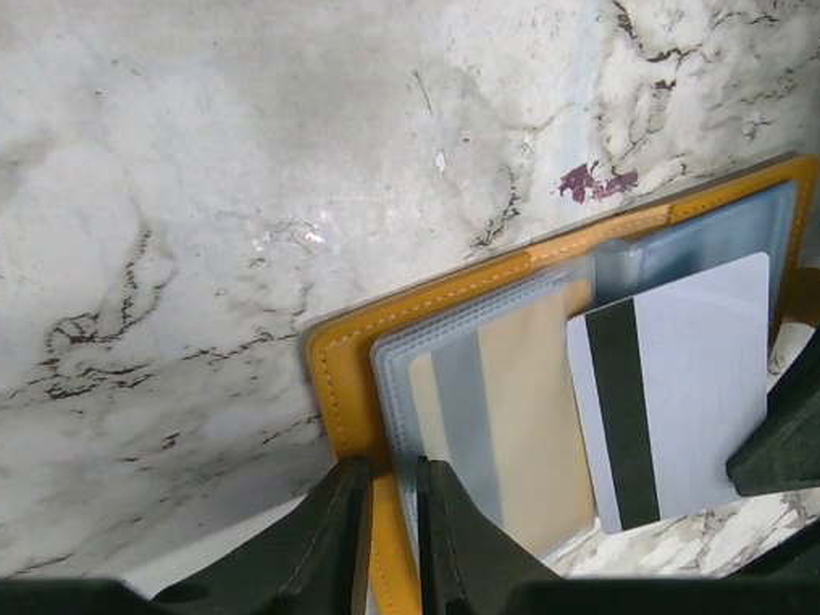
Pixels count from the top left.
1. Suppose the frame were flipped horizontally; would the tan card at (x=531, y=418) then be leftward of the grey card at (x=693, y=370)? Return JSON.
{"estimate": "no"}
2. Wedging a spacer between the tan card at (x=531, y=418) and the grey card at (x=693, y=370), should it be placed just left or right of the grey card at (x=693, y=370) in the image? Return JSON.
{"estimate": "left"}
